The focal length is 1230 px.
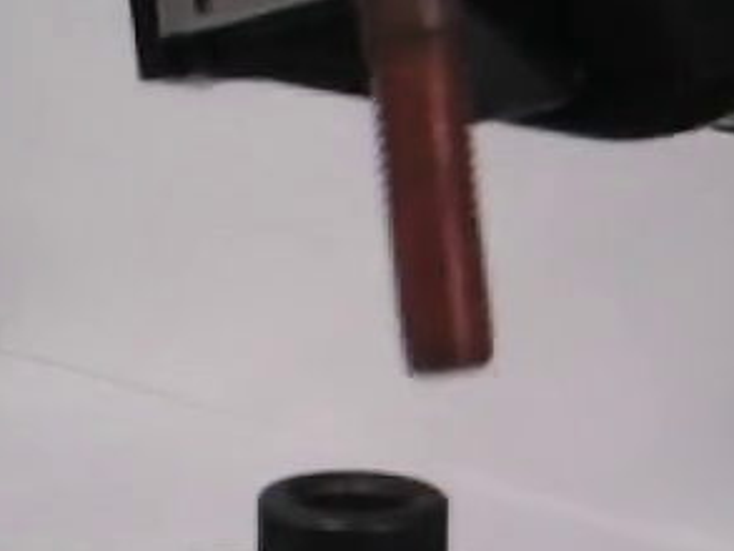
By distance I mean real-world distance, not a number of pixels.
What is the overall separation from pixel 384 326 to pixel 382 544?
27.87 inches

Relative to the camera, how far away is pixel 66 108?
2.770 ft

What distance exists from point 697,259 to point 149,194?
1.182ft

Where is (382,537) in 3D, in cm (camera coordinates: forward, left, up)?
(10.4, -0.1, -2.2)

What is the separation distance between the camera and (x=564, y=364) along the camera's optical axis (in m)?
0.794

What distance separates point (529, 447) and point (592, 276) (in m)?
0.119

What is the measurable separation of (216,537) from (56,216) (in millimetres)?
295

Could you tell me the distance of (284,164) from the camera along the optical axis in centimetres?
80.5

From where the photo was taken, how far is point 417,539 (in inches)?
4.16

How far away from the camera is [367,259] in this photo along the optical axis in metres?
0.806

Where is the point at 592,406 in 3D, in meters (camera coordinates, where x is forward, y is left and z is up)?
(0.794, -0.144, -0.085)

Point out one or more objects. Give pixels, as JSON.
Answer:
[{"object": "copper-coloured bolt", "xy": [432, 154]}]

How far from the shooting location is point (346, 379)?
0.829 m

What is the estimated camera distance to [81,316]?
874 mm

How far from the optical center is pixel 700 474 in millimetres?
776
